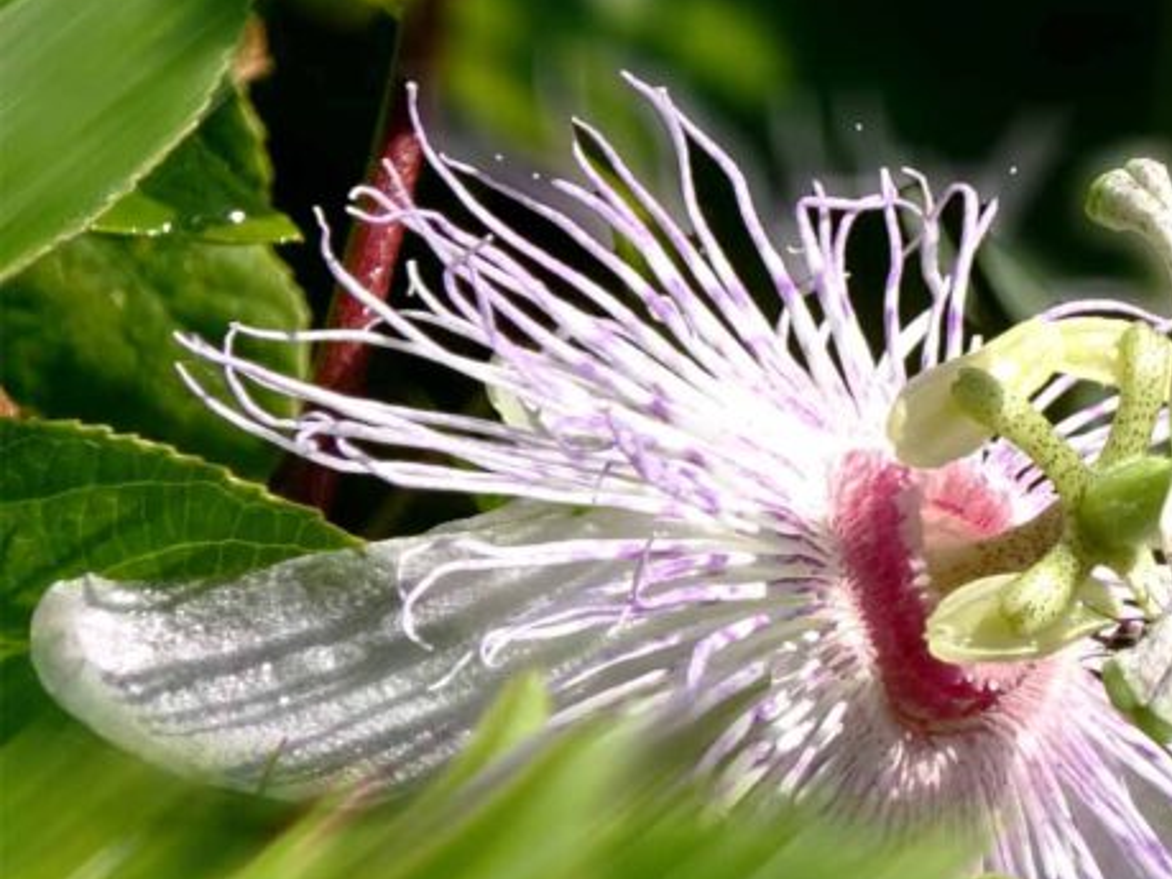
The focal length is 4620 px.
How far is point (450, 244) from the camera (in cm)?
22.5
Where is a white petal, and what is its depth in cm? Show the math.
Pixel: (302, 657)
Opposite edges: (52, 693), (588, 581)
Size in the image = sqrt((588 - 52)^2 + (693 - 581)^2) = 548 px
Physical size ≈ 2.5 cm
Distance from the camera = focal length * physical size / size in the image = 4620 * 2.5 / 548 = 21.1 cm
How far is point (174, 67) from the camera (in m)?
0.20
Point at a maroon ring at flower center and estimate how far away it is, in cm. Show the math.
Pixel: (905, 583)
Opposite edges: (879, 456), (946, 732)
Size in the image = sqrt((946 - 879)^2 + (732 - 456)^2) = 284 px
Physical size ≈ 1.5 cm
Distance from the camera = focal length * physical size / size in the image = 4620 * 1.5 / 284 = 24.4 cm
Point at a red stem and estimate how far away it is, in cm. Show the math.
Pixel: (356, 313)
Opposite edges: (300, 502), (407, 118)
Size in the image = sqrt((407 - 300)^2 + (502 - 118)^2) = 399 px
Physical size ≈ 2.0 cm
Distance from the camera = focal length * physical size / size in the image = 4620 * 2.0 / 399 = 23.2 cm
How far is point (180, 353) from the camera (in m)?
0.23
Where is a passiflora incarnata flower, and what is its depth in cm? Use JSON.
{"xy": [831, 629], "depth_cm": 23.4}
